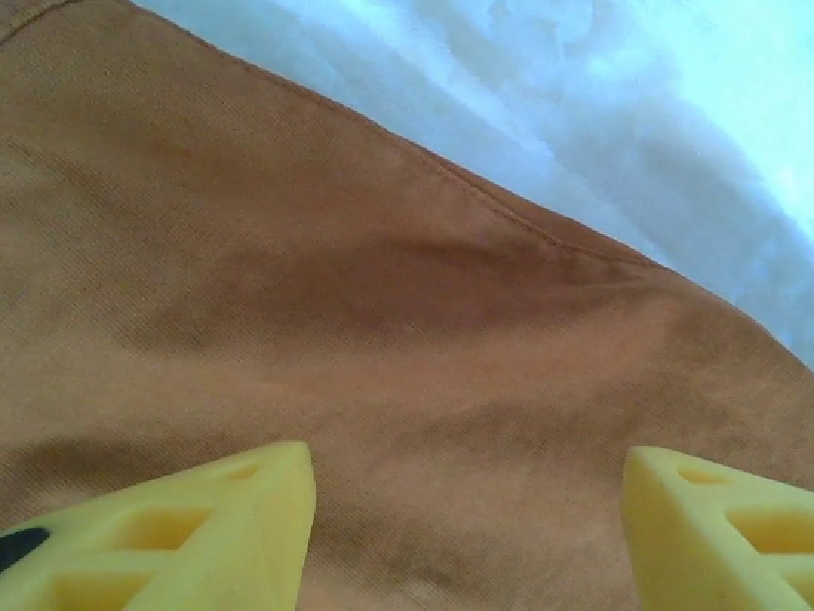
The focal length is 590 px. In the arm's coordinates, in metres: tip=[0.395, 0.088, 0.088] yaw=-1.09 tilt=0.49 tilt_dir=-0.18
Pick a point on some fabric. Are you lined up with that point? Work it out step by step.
Fabric: pixel (242, 269)
Where the gripper would land: (407, 390)
Gap right in the image ≈ -0.037 m
Gap up in the image ≈ 0.029 m
Image right, in the arm's axes = (cos(yaw), sin(yaw)) = (cos(-1.09), sin(-1.09)) = (0.462, -0.887)
Image up, in the arm's axes = (-sin(yaw), cos(yaw)) = (0.887, 0.462)
Move = gap right × image right + gap up × image up = -0.037 × (0.462, -0.887) + 0.029 × (0.887, 0.462) = (0.009, 0.046) m
Goal = tip + move = (0.395, 0.088) + (0.009, 0.046) = (0.404, 0.134) m
Distance to move = √(0.009² + 0.046²) = 0.047 m
Lined up (within 0.02 m)? 0.047 ≥ 0.02, so no
